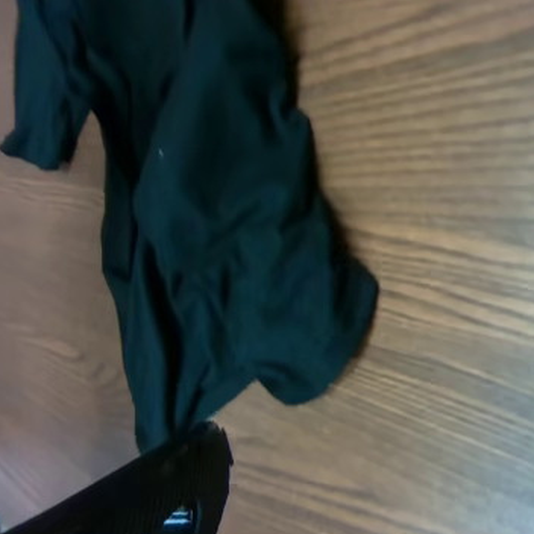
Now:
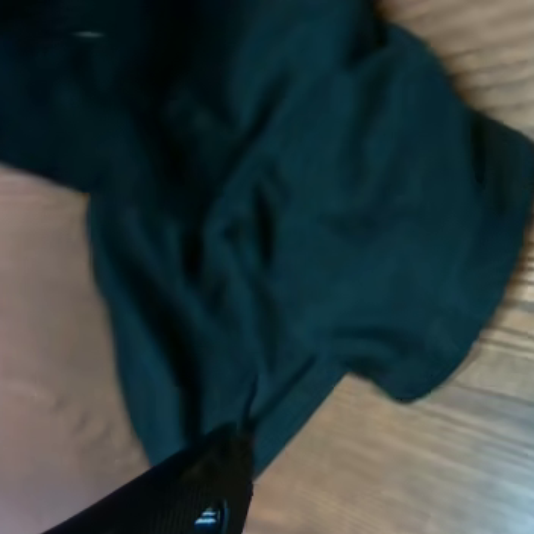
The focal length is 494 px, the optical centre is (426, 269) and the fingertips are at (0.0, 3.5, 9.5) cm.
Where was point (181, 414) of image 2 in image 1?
[164, 385]
